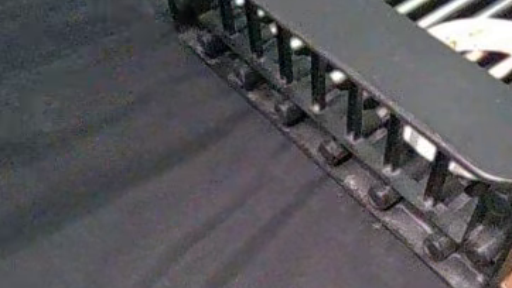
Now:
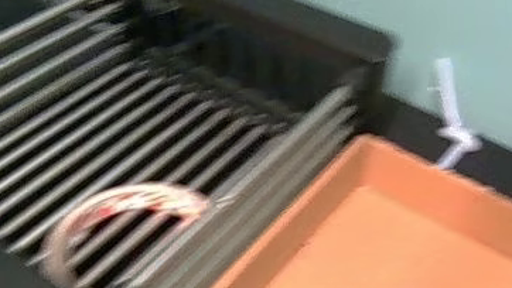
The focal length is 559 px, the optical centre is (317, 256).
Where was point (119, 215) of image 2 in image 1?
[457, 55]
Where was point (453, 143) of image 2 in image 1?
out of view
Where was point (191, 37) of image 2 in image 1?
out of view
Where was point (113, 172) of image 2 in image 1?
[453, 5]
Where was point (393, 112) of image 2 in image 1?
out of view
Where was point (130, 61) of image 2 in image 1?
out of view
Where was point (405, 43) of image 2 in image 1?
out of view
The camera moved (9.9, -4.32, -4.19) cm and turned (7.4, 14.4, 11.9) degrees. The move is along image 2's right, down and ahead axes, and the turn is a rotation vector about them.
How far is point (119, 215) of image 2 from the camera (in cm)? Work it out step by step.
Same point in image 1: (457, 55)
Lens distortion: small
Corrected for the turn = (457, 55) rotated by (-7.4, -14.4, -11.9) degrees = (278, 128)
Disparity in x = 278 - 119 = 159 px
Pixels from centre = 278 - 317 = -39 px
Depth = (focal length · move right - pixels from centre · move ahead) / disparity = (559 · 9.9 - (-39) · (-4.19)) / 159 = (5534.1 - 163.41) / 159 = 5370.69 / 159 = 33.8 cm
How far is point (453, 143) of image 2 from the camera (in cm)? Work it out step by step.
Same point in image 1: out of view, so can't triangulate
Depth ≈ 40.4 cm
